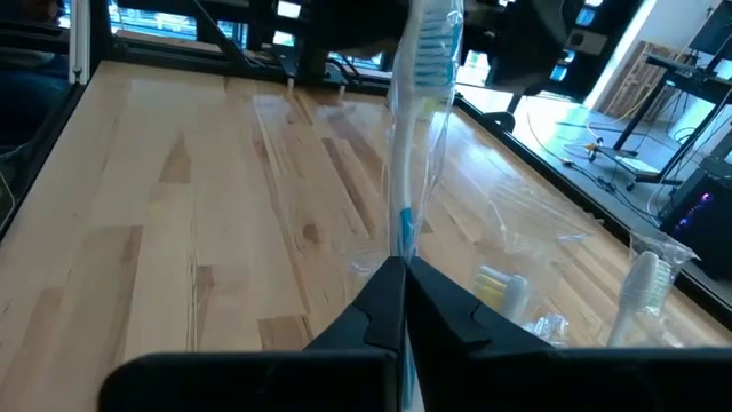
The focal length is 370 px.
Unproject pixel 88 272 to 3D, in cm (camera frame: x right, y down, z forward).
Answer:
(-22.2, 5.3, 28.4)

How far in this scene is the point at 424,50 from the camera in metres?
0.118

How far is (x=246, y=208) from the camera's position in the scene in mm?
397

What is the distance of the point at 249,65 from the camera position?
27.16 inches

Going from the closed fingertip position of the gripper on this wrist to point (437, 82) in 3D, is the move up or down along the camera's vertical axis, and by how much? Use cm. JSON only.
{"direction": "up", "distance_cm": 5.8}

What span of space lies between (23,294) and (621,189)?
369.4 centimetres

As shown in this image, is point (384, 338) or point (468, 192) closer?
point (384, 338)

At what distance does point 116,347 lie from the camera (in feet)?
0.802

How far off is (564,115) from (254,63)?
4570mm

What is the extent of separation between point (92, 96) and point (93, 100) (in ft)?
0.040

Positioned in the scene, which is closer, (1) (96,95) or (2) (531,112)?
(1) (96,95)

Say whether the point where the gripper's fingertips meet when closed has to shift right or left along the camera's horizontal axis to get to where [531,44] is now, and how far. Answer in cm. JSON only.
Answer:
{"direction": "right", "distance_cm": 6.2}

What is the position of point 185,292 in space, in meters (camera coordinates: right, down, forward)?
(-0.150, 0.070, 0.294)

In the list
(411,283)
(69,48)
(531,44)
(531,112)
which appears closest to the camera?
(411,283)

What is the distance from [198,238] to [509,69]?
11.80 inches

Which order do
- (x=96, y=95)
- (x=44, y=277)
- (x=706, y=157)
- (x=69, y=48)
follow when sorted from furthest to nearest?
(x=706, y=157)
(x=69, y=48)
(x=96, y=95)
(x=44, y=277)

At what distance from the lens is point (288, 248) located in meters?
0.364

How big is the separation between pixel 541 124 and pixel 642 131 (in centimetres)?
101.1

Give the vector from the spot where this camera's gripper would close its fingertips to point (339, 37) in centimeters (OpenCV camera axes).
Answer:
(-2.7, -9.7, 6.3)

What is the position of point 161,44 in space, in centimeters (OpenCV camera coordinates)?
(-38.8, -29.4, 66.8)

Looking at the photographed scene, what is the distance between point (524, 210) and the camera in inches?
22.12

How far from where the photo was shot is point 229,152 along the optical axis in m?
0.475

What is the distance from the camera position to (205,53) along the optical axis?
0.690 meters

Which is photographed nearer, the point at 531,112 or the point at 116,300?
the point at 116,300

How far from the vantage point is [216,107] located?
56.9cm

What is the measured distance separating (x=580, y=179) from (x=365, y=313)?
345.9cm

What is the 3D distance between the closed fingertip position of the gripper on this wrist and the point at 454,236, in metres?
0.361
